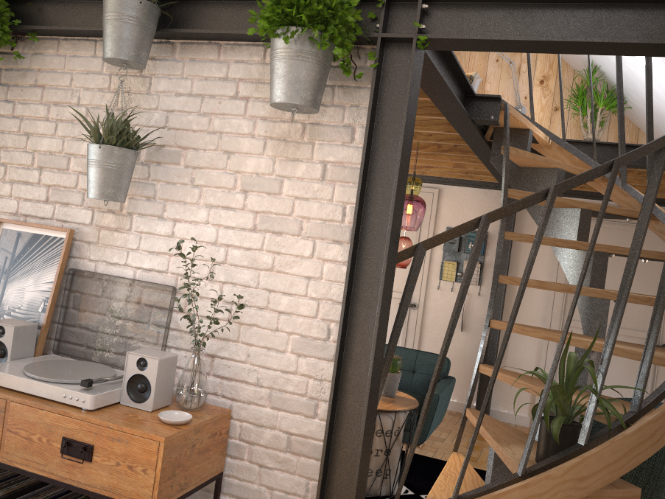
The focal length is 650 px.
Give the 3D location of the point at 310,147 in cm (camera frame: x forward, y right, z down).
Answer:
(240, -8, -37)

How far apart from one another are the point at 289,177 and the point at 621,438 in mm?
1518

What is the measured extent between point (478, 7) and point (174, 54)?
1213mm

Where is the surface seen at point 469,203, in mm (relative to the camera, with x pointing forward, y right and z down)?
(6883, 1450, -484)

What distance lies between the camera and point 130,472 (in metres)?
2.08

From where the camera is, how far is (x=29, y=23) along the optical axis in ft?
9.25

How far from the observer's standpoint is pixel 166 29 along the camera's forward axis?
2.51m

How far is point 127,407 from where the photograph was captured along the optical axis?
7.55 feet

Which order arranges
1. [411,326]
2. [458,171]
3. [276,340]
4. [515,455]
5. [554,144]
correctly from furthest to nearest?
[411,326] > [458,171] > [554,144] > [515,455] > [276,340]

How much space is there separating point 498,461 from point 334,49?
5.96ft

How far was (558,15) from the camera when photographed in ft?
6.80

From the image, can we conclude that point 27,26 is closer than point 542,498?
No

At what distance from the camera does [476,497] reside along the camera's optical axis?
2.35 m

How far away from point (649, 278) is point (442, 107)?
410 centimetres

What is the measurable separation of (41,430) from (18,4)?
1.84 meters

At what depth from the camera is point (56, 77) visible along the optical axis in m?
2.81

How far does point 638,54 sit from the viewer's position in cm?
204

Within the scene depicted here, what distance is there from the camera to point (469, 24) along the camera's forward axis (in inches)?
85.4

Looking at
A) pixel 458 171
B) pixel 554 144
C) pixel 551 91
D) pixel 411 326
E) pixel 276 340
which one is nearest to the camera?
pixel 276 340

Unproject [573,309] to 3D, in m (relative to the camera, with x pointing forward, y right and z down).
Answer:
(2.33, 0.86, 0.21)

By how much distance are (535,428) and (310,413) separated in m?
0.80

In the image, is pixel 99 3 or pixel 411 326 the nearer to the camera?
pixel 99 3

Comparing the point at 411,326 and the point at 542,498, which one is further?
the point at 411,326
